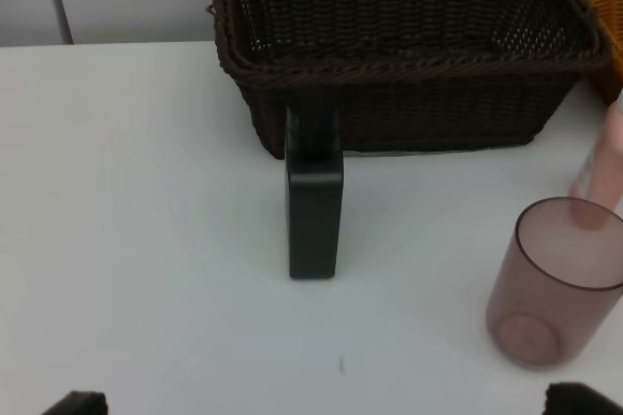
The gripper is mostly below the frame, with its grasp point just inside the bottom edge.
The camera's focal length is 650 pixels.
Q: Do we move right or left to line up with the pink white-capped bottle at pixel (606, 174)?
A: I'm going with right.
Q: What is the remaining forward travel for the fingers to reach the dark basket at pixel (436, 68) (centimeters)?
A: The dark basket at pixel (436, 68): 37.5 cm.
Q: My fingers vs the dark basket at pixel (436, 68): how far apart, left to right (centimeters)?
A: Maybe 9.0 cm right.
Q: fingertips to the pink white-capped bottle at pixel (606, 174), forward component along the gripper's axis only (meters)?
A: That'd be 0.343 m.
